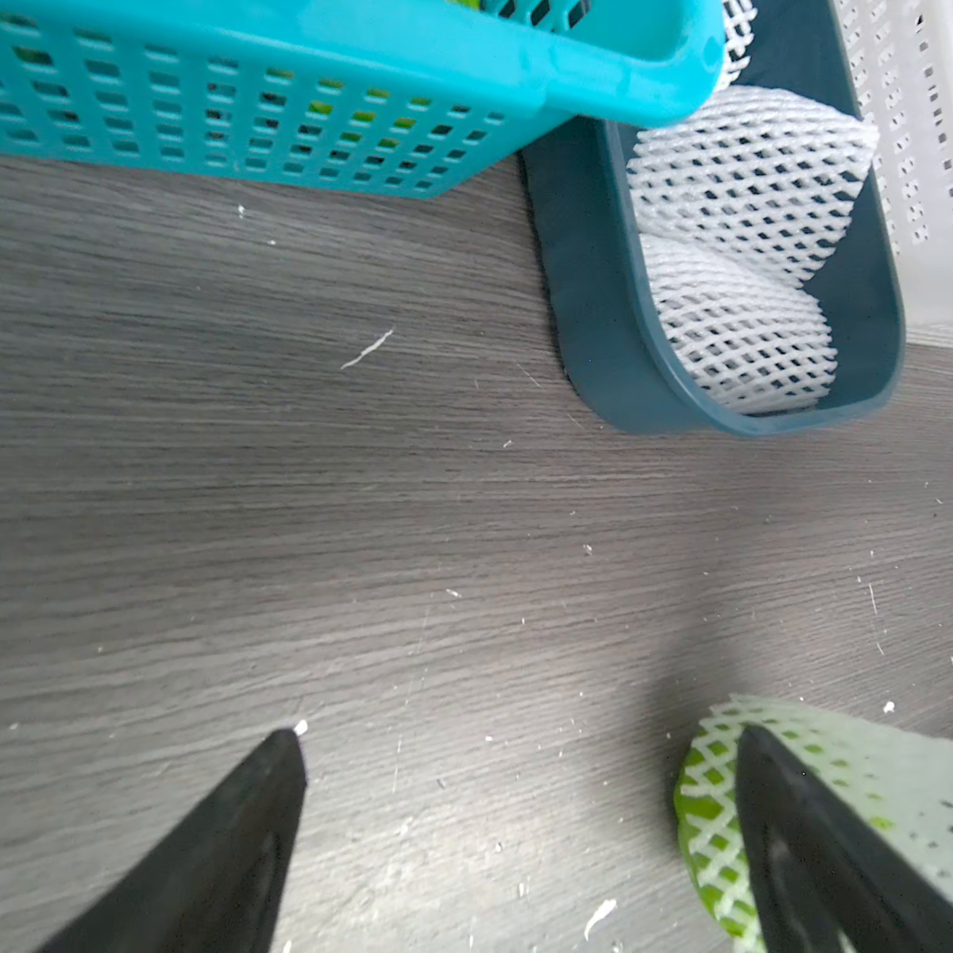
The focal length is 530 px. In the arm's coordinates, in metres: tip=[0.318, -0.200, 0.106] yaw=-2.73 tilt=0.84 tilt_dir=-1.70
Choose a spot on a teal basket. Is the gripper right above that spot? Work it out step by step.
Teal basket: at (253, 101)
Spot straight below the gripper: (372, 683)
Error right in the image: about -0.052 m
Error up in the image: about 0.131 m
Image right, in the arm's axes = (cos(yaw), sin(yaw)) = (cos(-2.73), sin(-2.73)) = (-0.916, -0.400)
Image up, in the arm's axes = (-sin(yaw), cos(yaw)) = (0.400, -0.916)
Move = error right * image right + error up * image up = -0.052 * (-0.916, -0.400) + 0.131 * (0.400, -0.916) = (0.100, -0.099) m
Target = tip + move = (0.318, -0.200) + (0.100, -0.099) = (0.418, -0.299) m
Distance to move = sqrt(0.100^2 + (-0.099)^2) = 0.141 m
Lined up (within 0.02 m)? 0.141 >= 0.02, so no
